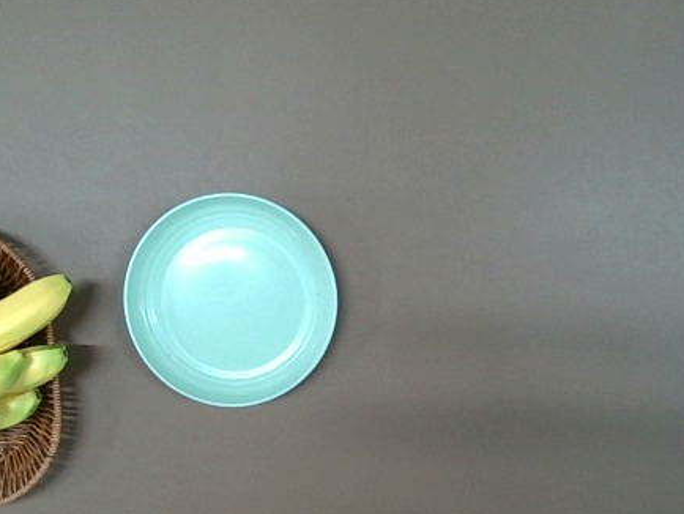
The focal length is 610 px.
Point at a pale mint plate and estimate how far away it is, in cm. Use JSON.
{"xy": [230, 289], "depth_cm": 58.4}
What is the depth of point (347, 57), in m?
0.554
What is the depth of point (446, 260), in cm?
58.2
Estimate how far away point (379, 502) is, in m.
0.621
